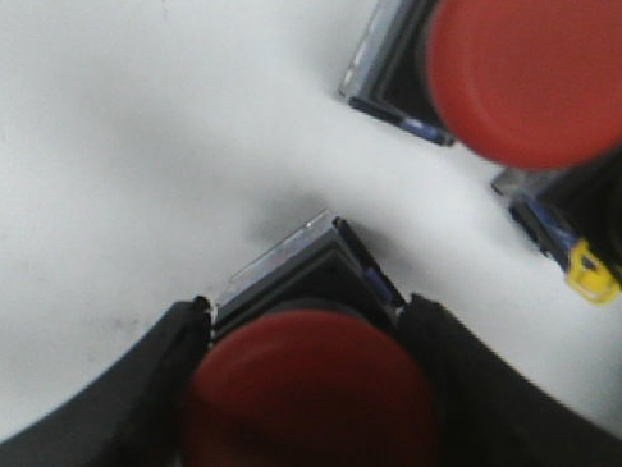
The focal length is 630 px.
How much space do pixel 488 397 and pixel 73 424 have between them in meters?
0.050

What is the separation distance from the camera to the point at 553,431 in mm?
69

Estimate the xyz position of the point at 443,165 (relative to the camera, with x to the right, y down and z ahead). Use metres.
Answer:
(0.037, -0.019, 0.176)

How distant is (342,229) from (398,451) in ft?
0.222

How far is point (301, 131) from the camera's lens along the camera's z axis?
0.167 m

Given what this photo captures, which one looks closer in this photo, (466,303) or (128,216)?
(128,216)

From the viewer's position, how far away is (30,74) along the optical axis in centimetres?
15.4

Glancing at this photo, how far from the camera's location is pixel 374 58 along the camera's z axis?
13.8cm

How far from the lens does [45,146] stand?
160 mm

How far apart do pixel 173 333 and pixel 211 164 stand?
73 millimetres

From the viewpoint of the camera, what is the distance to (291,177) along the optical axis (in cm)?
17.0

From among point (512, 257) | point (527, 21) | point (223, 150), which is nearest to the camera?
point (527, 21)

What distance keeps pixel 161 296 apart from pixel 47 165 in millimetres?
45

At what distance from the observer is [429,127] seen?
13.8 cm

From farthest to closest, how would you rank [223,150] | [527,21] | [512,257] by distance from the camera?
[512,257] → [223,150] → [527,21]

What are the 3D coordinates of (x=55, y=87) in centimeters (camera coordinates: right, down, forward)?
(-6.4, -3.6, 15.6)

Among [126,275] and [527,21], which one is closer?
[527,21]

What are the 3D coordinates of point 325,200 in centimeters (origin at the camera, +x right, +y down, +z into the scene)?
(0.4, -0.9, 17.4)

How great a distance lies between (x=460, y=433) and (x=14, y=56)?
0.437ft

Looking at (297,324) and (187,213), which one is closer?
(297,324)

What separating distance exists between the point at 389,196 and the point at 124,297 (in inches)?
3.07

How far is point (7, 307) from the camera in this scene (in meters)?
0.169

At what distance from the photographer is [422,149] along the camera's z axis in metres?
0.174
